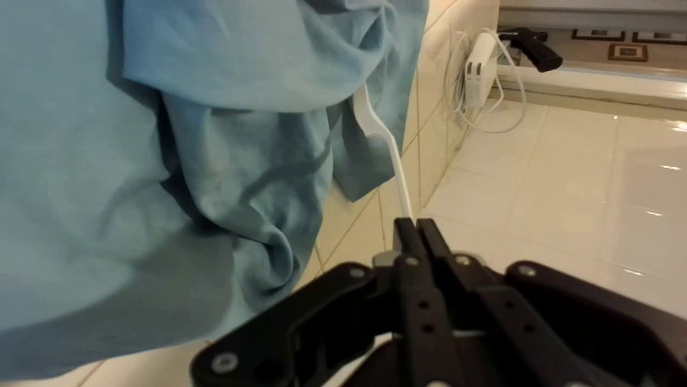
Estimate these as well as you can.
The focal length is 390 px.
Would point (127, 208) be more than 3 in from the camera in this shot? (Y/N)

Y

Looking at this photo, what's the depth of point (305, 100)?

The camera is 6.3 in from point (305, 100).

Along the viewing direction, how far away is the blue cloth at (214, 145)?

Close to 6.9 in.

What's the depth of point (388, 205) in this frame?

It's about 18.0 in away.

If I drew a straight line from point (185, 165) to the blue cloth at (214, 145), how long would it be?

I'd say 0.6 in.

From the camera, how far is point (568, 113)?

The camera is 29.1 in from point (568, 113).

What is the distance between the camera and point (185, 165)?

The camera is 6.7 in from point (185, 165).

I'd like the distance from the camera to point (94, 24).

It's about 4.9 in away.

